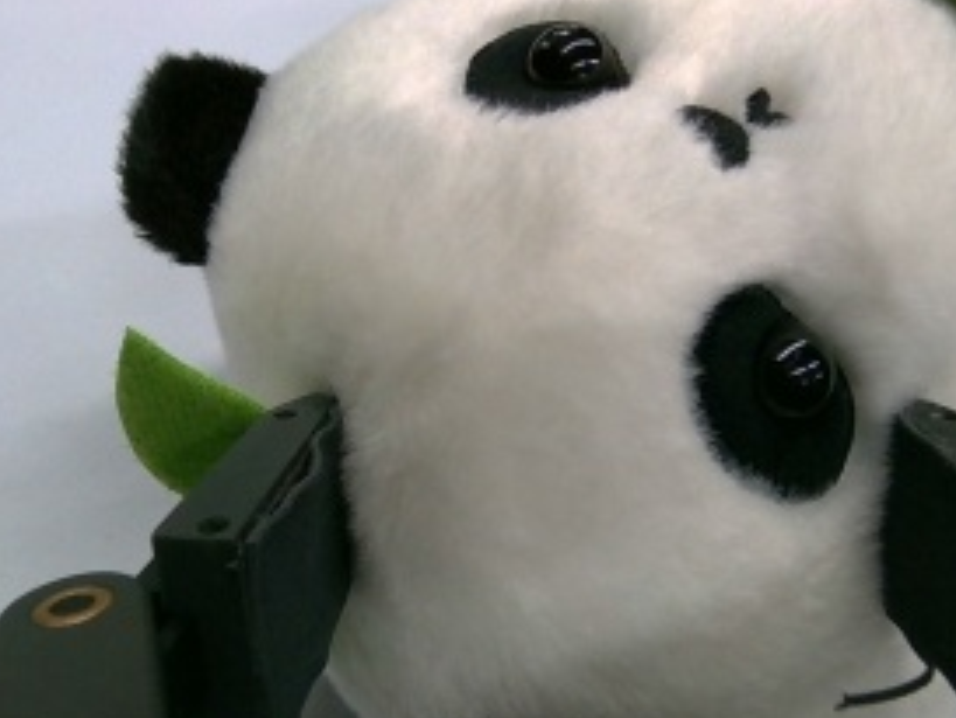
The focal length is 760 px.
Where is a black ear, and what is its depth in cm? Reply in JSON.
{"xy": [197, 99], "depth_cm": 9.4}
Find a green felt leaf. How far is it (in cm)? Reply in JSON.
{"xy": [187, 415], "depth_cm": 9.7}
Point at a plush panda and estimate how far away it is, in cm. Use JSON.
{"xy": [625, 222], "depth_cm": 7.7}
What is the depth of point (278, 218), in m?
0.088
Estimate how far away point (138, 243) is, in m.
0.178
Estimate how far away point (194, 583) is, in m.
0.064
